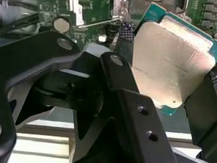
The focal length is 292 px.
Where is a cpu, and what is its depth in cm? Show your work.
Pixel: (171, 61)
Endpoints: (133, 40), (200, 81)
Size in pixels = √((200 − 133)² + (81 − 40)²) = 79 px
Physical size ≈ 4.0 cm
Distance from the camera = focal length × physical size ÷ size in pixels = 292 × 4.0 ÷ 79 = 14.8 cm
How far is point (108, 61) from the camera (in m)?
0.110
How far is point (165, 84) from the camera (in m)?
0.150
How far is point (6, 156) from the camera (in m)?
0.063
